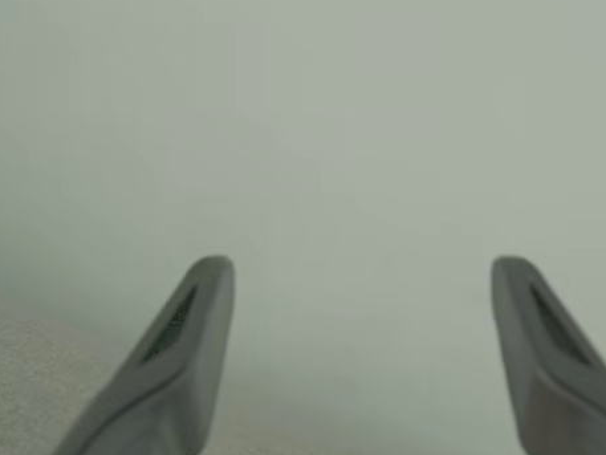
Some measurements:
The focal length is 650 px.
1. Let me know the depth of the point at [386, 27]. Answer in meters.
0.48 meters.
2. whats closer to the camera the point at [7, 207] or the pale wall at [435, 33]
The pale wall at [435, 33].
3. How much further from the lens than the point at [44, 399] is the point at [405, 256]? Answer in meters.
0.16 meters.
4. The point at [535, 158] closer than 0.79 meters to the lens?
Yep.
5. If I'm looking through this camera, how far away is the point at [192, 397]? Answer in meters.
0.09 meters.
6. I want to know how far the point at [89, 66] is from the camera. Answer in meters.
0.53 meters.
